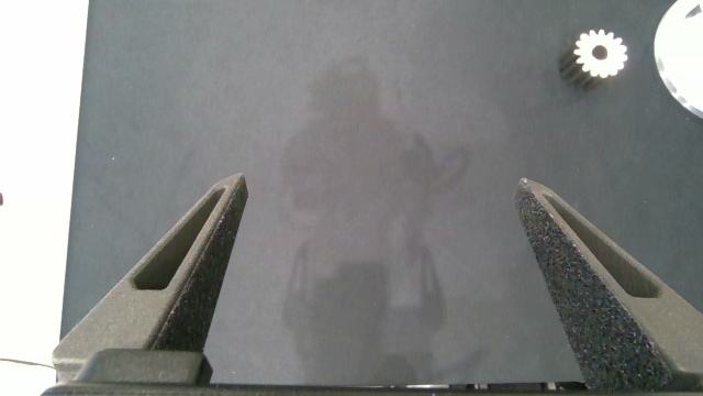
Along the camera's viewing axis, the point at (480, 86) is 318mm out.
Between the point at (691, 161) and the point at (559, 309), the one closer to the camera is the point at (559, 309).
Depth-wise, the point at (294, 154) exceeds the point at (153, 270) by 230mm.
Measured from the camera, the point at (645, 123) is 312mm away.
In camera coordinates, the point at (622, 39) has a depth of 323mm.
